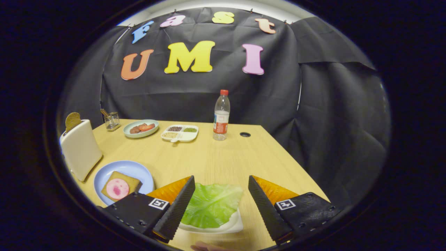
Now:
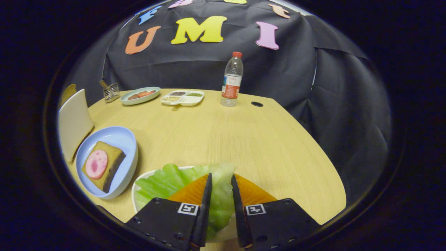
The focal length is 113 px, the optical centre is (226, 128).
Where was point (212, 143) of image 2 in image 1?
[208, 174]
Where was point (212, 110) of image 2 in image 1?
[206, 145]
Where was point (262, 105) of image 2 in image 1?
[249, 135]
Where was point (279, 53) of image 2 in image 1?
[265, 77]
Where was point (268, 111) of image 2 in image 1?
[255, 140]
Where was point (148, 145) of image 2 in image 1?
[159, 176]
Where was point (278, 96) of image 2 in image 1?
[266, 120]
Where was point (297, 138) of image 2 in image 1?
[279, 163]
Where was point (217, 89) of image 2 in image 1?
[209, 121]
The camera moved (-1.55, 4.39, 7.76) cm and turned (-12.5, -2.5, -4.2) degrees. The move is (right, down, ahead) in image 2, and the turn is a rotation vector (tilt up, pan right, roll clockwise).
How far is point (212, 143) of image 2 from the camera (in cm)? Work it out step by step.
Match in image 1: (208, 174)
Lens distortion: too large to triangulate
Estimated depth ≈ 23.9 cm
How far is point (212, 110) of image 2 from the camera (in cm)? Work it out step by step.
Match in image 1: (206, 145)
Lens distortion: small
Without the rotation = (206, 145) rotated by (12.5, 2.5, 4.2) degrees = (211, 119)
Parallax in y = 119 - 110 = 9 px, too small to triangulate
Estimated depth ≈ 38.1 cm
